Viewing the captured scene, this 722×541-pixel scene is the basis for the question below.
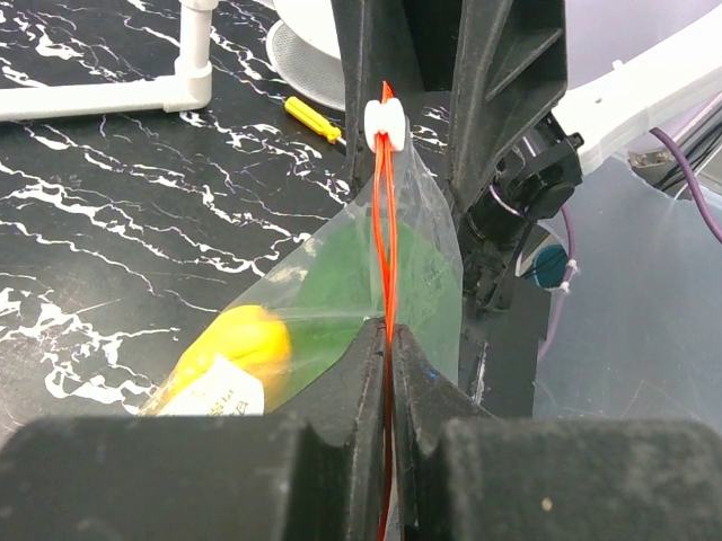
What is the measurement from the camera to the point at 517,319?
481mm

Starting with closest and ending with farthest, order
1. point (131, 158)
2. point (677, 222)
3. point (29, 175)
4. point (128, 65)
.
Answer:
point (29, 175) → point (131, 158) → point (128, 65) → point (677, 222)

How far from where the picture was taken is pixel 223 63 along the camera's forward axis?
0.57 metres

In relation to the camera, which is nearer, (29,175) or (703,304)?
(29,175)

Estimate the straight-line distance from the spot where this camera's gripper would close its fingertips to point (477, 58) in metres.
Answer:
0.09

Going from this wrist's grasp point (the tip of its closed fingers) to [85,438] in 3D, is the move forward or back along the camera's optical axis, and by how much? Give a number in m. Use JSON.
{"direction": "back", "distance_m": 0.115}

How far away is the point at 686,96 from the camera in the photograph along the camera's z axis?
0.39 metres

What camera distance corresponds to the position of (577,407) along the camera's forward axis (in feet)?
1.46

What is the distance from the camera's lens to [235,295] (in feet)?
1.36

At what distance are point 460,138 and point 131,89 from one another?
427mm

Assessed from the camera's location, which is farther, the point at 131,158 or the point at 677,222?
the point at 677,222

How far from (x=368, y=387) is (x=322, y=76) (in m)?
0.54

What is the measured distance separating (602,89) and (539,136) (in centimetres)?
6.7

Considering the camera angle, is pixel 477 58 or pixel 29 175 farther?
pixel 29 175

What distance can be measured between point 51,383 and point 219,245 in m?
0.16

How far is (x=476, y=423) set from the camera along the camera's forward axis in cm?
3.3

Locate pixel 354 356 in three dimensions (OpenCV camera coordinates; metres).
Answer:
(-0.001, 0.020, 0.111)

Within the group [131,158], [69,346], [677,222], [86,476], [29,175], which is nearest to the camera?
[86,476]

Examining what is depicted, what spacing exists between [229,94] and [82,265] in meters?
0.25

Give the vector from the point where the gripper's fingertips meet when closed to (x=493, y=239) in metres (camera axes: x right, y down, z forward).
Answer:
(0.128, -0.051, 0.345)

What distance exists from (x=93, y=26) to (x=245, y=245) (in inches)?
12.63

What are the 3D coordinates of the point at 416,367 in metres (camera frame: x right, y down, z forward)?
(0.012, 0.021, 0.103)

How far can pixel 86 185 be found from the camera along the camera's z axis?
1.427 feet

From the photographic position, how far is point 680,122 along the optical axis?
0.63 meters

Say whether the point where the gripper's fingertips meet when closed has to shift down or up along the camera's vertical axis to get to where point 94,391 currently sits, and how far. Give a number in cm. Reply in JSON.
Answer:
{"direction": "down", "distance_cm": 6.5}

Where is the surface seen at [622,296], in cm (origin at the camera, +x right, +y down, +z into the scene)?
(30.2, 3.1, 54.2)

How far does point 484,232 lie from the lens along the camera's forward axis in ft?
1.63
